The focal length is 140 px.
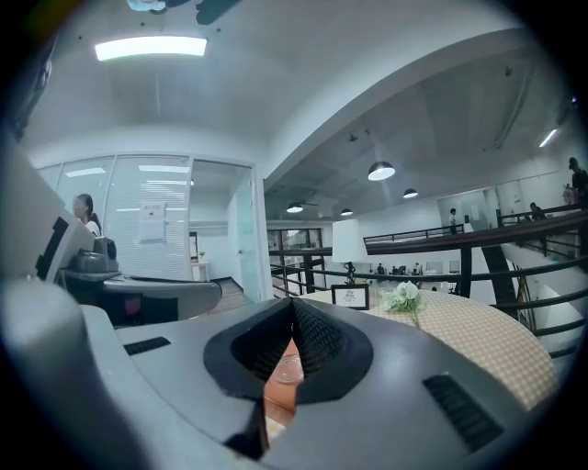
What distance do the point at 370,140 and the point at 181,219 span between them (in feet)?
12.661

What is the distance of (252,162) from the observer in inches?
77.97

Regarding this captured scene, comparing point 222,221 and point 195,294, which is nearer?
point 195,294

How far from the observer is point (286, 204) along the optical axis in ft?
17.344

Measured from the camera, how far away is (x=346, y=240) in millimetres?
553

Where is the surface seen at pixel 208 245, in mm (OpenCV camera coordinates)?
(-2746, 434, 3993)

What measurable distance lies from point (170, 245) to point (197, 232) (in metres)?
3.006

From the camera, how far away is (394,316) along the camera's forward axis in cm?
39.1

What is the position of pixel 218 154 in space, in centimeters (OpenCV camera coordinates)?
(-110.3, -112.2, 170.9)

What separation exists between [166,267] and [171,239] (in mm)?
340

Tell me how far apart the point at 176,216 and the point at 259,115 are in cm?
201.5

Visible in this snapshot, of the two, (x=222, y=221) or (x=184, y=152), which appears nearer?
(x=184, y=152)

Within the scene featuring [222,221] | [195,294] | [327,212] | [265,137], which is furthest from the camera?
[327,212]

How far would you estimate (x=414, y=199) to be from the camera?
406.7 cm

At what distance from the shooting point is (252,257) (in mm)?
2020

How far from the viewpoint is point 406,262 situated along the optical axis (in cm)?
441.5

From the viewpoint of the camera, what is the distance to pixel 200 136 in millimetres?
1566
